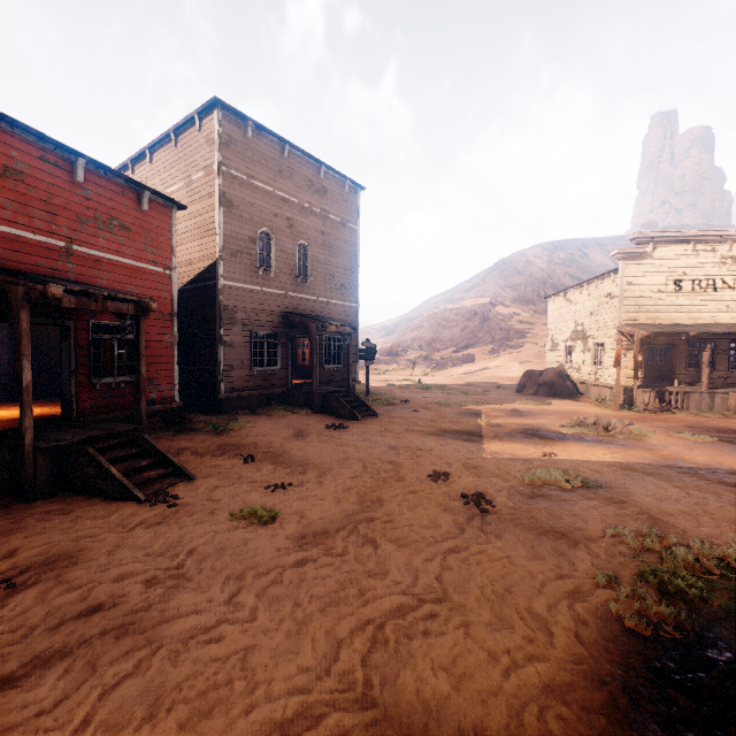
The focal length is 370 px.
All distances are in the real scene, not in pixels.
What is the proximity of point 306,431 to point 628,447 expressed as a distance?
917 cm

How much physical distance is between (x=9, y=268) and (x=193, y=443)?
516 cm

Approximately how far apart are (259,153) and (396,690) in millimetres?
16266

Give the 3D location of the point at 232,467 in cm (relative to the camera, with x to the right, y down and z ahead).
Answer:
(-297, 219, 809)

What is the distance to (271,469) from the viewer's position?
26.5ft

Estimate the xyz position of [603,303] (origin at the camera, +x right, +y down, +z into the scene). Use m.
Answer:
(13.40, -3.70, 20.97)

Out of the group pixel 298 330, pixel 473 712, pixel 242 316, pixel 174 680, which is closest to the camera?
pixel 473 712

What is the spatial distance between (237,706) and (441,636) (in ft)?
5.71

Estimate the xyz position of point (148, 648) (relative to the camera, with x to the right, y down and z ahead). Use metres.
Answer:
(-1.90, 2.43, 3.20)

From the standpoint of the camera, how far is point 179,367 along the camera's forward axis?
576 inches

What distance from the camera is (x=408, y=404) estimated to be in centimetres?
1842

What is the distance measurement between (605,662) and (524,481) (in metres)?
4.24

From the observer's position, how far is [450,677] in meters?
2.93

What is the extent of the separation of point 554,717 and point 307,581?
8.23 feet

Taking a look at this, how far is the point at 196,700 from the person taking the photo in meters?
2.73

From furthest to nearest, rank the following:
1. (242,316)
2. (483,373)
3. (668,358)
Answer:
1. (483,373)
2. (668,358)
3. (242,316)

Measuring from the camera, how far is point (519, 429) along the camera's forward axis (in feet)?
41.3

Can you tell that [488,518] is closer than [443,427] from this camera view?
Yes

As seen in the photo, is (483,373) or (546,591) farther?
(483,373)

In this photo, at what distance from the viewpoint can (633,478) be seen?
25.1 feet

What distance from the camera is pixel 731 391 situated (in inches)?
674

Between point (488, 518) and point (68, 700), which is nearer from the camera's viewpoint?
point (68, 700)

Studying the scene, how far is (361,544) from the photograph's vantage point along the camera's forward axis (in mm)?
4934
